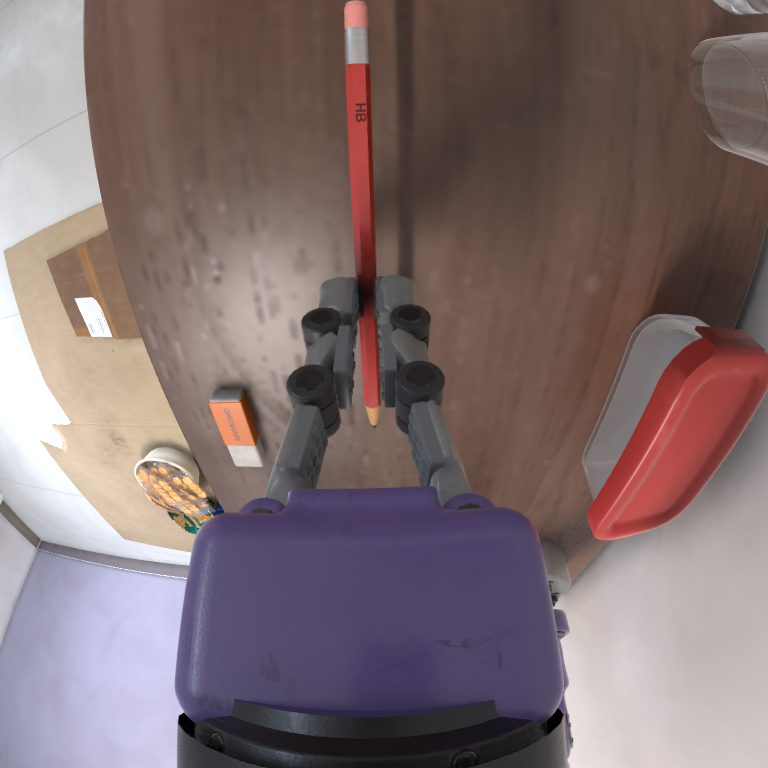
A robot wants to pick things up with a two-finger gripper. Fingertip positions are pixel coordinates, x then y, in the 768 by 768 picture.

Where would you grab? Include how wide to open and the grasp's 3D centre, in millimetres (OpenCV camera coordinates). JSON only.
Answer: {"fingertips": [[210, 426], [272, 425]], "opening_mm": 45, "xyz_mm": [-95, 28, 234]}

